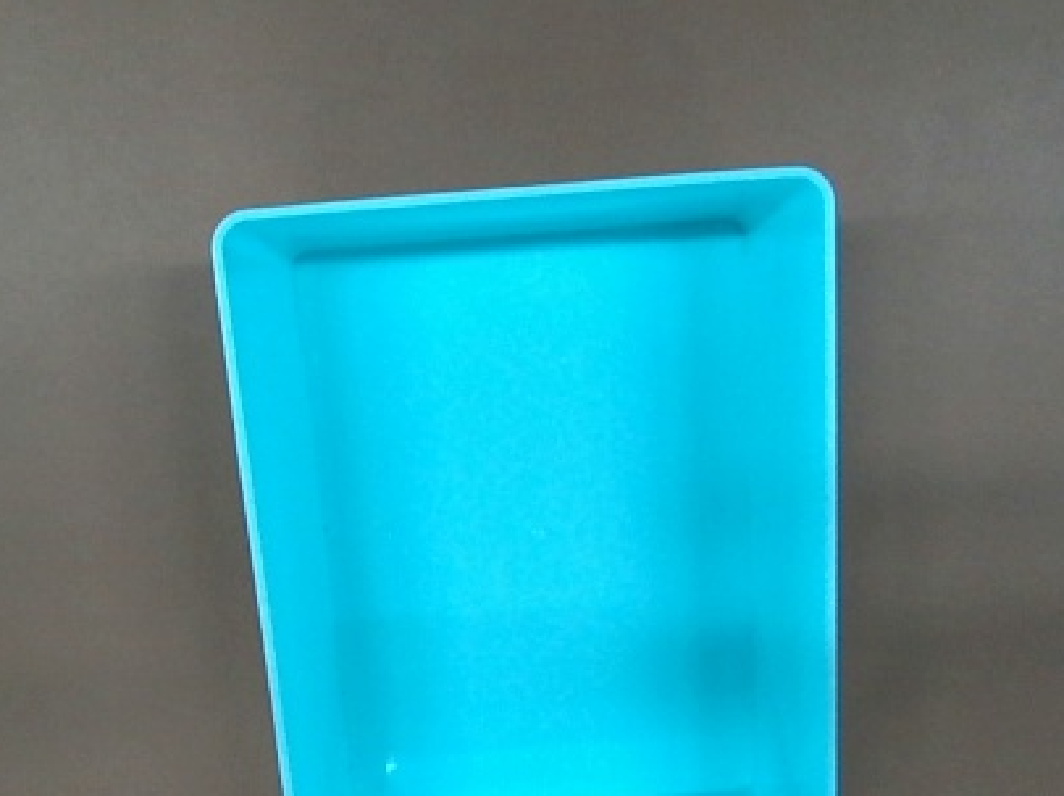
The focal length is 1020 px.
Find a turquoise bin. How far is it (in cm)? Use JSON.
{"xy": [532, 411], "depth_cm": 44.3}
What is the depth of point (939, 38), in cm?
41.0
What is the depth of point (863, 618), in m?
0.46
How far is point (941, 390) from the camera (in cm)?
44.0
